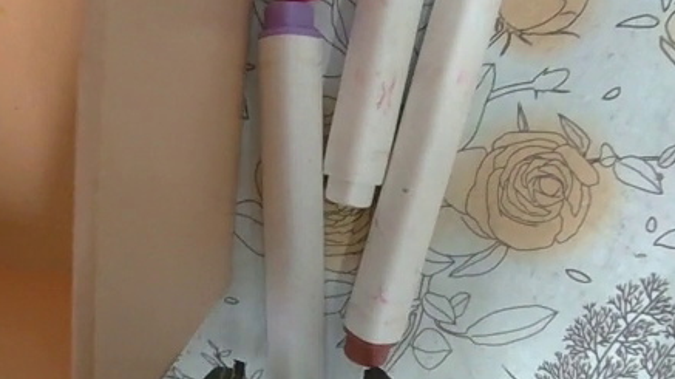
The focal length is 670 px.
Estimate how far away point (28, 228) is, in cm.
15.6
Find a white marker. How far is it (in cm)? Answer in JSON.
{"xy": [368, 310], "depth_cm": 14.5}
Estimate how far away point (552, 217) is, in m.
0.145
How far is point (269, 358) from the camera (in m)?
0.153
